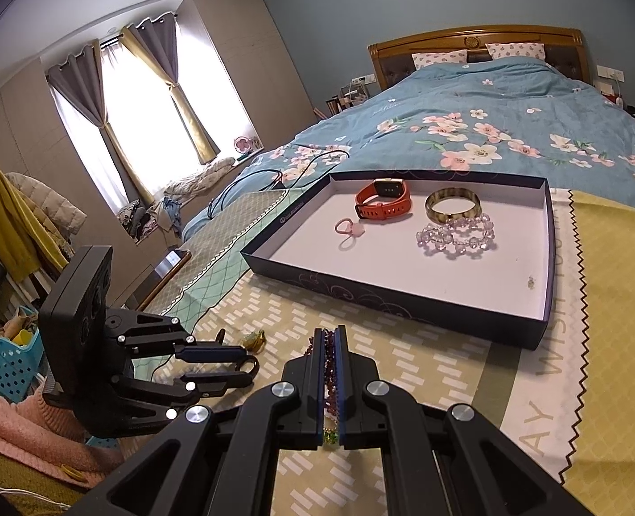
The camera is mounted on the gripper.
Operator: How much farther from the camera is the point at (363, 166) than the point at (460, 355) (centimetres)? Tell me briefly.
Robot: The point at (363, 166) sits 43.1 cm further back.
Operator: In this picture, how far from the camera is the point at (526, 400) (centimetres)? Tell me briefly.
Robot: About 10.8 cm.
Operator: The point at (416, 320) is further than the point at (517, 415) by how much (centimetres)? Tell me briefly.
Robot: Something like 8.4 cm.
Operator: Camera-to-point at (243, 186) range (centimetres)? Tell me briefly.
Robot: 96.0 cm or so.
